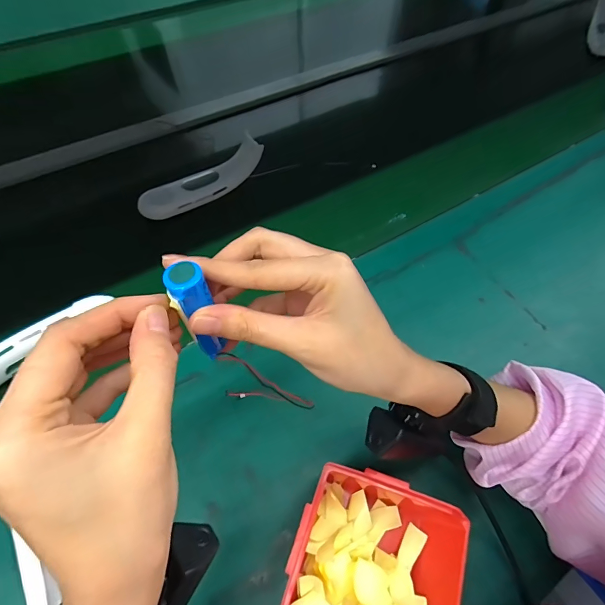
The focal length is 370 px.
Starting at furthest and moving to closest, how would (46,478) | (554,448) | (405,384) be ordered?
(554,448) > (405,384) > (46,478)

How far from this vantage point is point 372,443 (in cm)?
27.9

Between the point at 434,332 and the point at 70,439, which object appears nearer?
the point at 70,439

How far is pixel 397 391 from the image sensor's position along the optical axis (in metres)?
0.219

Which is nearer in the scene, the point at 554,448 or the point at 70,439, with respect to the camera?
the point at 70,439

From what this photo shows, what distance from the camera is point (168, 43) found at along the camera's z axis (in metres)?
1.466

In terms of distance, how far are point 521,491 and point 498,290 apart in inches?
10.43

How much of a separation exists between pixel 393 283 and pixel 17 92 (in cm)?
155.6

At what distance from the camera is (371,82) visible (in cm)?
188.0

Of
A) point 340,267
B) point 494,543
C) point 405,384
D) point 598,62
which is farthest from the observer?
point 598,62

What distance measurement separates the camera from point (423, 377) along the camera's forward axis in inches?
8.73

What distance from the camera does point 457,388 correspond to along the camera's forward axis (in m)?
0.242

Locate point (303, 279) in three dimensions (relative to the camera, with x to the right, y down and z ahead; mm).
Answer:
(1, -12, 191)

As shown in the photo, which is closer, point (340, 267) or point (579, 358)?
point (340, 267)

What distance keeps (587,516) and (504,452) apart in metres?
0.061

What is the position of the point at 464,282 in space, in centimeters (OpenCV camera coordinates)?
(22.1, -2.7, 49.1)

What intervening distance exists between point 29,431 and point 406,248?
1.538ft

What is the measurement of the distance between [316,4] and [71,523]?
1817 mm

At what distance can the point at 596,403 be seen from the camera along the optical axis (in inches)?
11.30

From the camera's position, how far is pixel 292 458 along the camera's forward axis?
0.376 meters

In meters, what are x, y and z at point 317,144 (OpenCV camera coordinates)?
(0.047, -0.453, 1.059)

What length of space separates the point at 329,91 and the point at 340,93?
0.198ft

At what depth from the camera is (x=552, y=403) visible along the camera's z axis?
0.297 meters
